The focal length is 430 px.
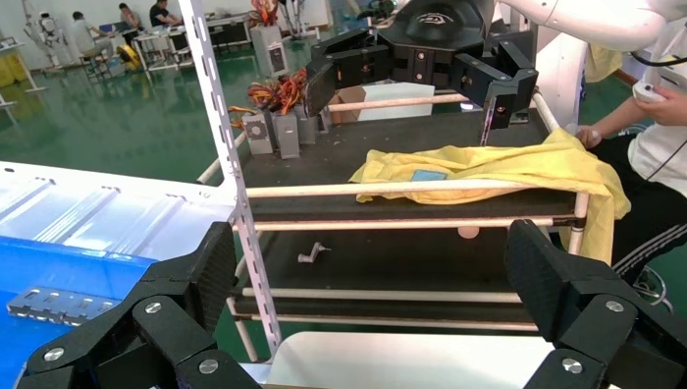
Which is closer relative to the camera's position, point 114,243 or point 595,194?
point 114,243

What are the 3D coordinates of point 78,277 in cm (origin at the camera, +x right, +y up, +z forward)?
(-29.1, -9.1, 46.2)

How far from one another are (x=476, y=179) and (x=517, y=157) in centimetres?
15.5

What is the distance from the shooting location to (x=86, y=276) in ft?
1.507

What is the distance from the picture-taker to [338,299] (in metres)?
1.393

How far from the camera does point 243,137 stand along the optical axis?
5.244ft

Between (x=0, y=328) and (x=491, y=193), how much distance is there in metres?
1.030

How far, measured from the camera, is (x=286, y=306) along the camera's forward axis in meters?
1.373

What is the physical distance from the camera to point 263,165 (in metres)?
1.447

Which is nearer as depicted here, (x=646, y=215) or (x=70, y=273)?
(x=70, y=273)

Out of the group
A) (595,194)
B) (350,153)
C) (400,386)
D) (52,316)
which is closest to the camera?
(52,316)

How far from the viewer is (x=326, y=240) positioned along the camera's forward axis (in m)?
1.632

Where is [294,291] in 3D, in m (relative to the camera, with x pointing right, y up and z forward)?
(-0.159, -0.316, 1.384)

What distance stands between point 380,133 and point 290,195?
1.719 feet

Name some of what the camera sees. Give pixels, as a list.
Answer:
- cart (323, 180)

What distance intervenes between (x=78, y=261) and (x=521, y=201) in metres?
1.022

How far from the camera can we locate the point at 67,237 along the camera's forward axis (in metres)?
0.595

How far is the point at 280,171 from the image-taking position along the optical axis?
1.397 meters
